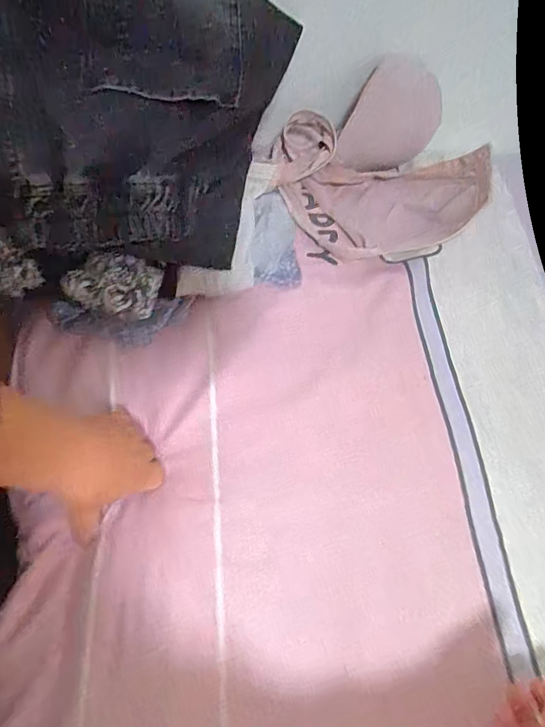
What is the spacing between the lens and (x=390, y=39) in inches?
21.56

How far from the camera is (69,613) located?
1.243 ft

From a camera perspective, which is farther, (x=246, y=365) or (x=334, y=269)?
(x=334, y=269)

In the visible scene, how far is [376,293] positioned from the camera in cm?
51.8

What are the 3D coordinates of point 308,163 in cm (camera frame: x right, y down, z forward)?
(4.4, -24.2, 55.3)

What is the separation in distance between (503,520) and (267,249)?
0.372m

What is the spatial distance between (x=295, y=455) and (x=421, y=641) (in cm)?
19.2

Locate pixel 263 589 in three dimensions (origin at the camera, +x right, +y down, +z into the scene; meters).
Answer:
(-0.008, 0.202, 0.409)

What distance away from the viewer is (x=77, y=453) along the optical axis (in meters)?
0.378

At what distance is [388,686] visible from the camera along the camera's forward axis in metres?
0.382

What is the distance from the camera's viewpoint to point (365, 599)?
0.413 m

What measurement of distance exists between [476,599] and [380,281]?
331 millimetres

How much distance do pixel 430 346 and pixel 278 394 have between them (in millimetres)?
184

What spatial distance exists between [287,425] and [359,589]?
16.2 centimetres

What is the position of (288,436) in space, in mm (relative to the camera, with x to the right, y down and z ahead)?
(16, 71, 449)

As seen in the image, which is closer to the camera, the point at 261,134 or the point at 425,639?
the point at 425,639

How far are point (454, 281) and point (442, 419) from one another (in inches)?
7.12

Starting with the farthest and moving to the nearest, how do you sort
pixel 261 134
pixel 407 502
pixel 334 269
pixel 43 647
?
1. pixel 261 134
2. pixel 334 269
3. pixel 407 502
4. pixel 43 647

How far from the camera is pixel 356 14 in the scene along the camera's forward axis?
19.57 inches

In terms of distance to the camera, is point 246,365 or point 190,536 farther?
point 246,365

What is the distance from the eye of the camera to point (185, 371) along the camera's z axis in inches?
18.70

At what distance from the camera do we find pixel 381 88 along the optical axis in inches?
20.46

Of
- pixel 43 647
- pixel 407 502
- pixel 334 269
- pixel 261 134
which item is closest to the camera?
pixel 43 647
